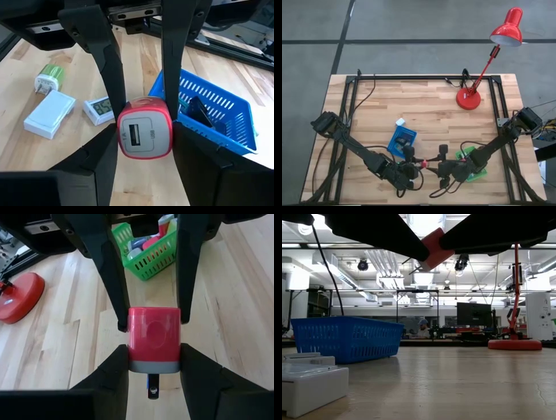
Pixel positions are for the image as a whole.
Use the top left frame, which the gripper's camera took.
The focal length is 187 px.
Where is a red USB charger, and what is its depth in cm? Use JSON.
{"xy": [144, 135], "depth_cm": 9.8}
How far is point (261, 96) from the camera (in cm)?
46.3
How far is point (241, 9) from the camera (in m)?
0.14
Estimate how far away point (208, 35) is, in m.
0.64
